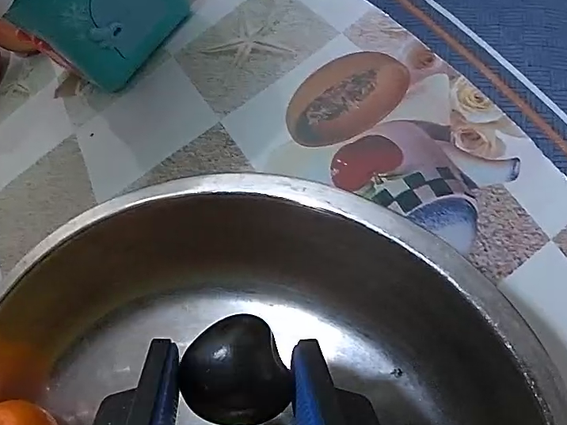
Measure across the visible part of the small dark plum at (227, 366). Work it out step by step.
True size: about 2.8 cm
Opposite edges: (209, 327), (256, 424)
Size in the image = sqrt((256 - 209)^2 + (424 - 327)^2) = 108 px
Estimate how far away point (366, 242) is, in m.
0.129
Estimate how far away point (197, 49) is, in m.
0.236
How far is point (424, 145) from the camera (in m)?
0.161
